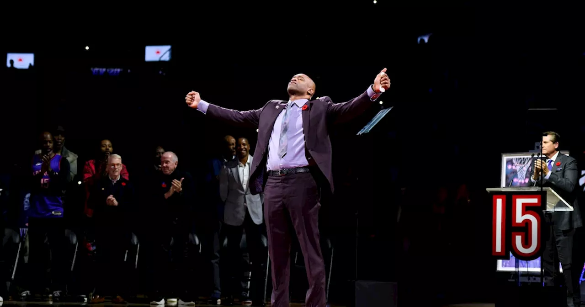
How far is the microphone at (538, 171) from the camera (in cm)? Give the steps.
Edges: (542, 153), (536, 185)
Actual size across the view ≈ 28.7 cm
Size in pixels = sqrt((542 - 536)^2 + (185 - 153)^2) = 33 px
Focal length ≈ 1350 px
Distance from the camera = focal length * actual size / size in pixels = 1350 * 28.7 / 33 = 1174.1 cm
